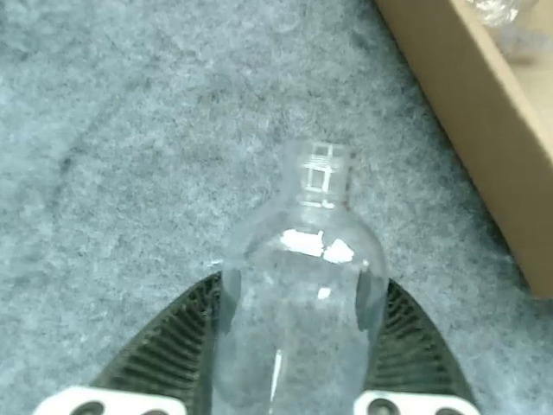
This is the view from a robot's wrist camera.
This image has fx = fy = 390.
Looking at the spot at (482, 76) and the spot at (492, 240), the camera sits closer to the spot at (482, 76).
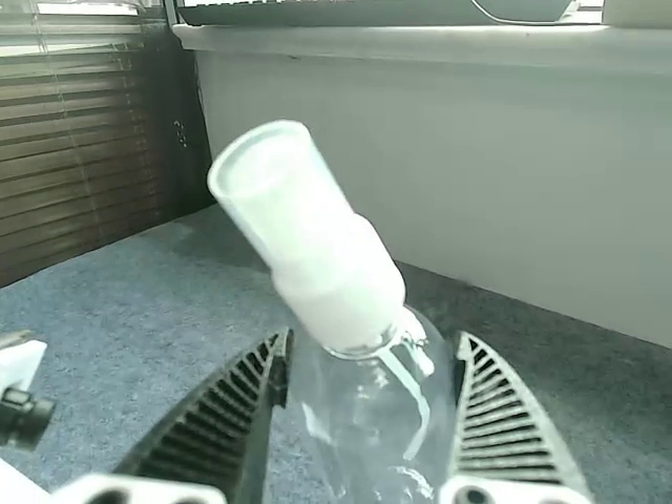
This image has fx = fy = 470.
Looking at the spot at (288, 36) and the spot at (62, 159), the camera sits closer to the spot at (288, 36).
